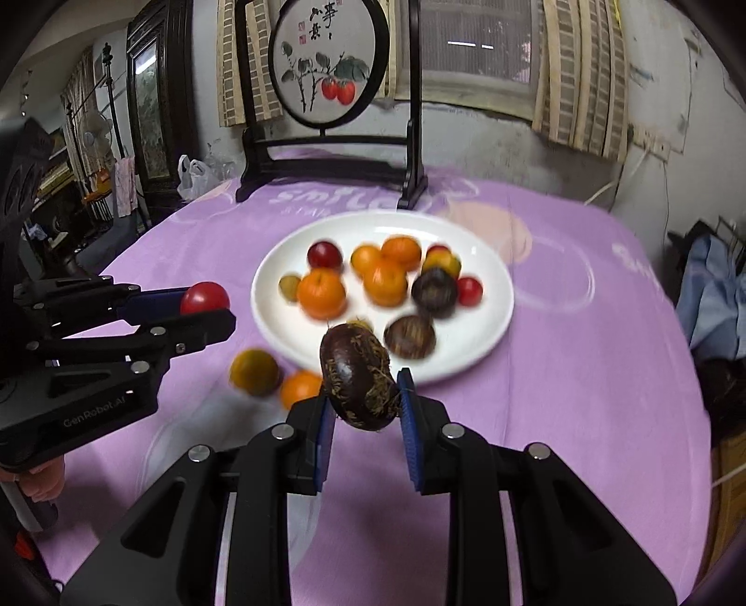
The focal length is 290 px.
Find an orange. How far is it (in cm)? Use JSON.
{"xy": [301, 388], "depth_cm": 18.9}
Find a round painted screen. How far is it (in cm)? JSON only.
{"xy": [327, 61], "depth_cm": 33.4}
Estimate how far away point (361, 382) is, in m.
0.096
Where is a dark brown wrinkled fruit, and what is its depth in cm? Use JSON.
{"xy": [360, 383], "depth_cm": 9.6}
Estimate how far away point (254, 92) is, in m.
0.887
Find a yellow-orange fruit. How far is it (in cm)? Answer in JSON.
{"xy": [255, 372], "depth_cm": 20.1}
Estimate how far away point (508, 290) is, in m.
0.250
